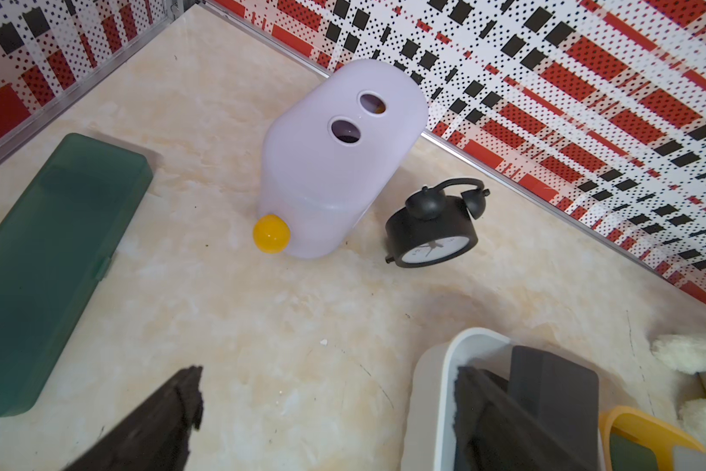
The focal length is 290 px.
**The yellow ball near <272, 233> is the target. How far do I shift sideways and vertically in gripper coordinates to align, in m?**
left 0.042 metres and down 0.027 metres

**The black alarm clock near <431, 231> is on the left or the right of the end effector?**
right

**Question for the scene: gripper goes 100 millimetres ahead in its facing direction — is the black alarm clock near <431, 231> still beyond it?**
yep

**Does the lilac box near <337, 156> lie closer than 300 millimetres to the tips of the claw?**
yep

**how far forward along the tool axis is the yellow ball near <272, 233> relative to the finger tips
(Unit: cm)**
14.0 centimetres

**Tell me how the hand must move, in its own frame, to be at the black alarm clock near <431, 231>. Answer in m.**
right 0.100 metres, down 0.045 metres and forward 0.177 metres

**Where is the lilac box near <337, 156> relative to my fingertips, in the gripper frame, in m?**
right 0.009 metres, up 0.026 metres and forward 0.163 metres

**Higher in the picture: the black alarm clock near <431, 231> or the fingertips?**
the black alarm clock near <431, 231>

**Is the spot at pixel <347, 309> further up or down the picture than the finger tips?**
up

